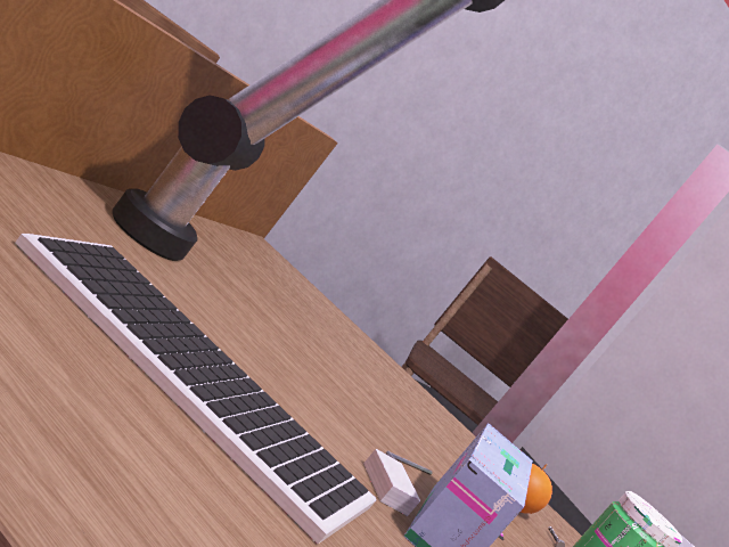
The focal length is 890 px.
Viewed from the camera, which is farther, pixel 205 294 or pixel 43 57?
pixel 205 294

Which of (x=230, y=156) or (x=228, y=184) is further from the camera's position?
(x=228, y=184)

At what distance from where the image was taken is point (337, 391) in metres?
1.020

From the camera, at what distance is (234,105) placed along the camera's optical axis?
0.972m

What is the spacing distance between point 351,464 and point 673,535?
35.2 centimetres

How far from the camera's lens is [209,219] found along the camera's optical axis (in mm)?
1309

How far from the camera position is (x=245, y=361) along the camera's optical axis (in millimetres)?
894

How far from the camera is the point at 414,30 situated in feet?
3.093

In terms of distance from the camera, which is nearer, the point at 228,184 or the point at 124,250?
the point at 124,250

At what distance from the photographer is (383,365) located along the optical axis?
1.275m

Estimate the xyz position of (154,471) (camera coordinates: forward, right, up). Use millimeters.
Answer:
(593, -140, -132)

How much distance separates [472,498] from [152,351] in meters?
0.302

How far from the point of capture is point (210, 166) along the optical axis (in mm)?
988

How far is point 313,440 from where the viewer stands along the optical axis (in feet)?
2.580

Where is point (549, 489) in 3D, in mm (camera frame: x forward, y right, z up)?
(1086, 227, -265)

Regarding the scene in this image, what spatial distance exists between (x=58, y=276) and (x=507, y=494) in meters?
0.422

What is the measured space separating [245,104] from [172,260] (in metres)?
0.196
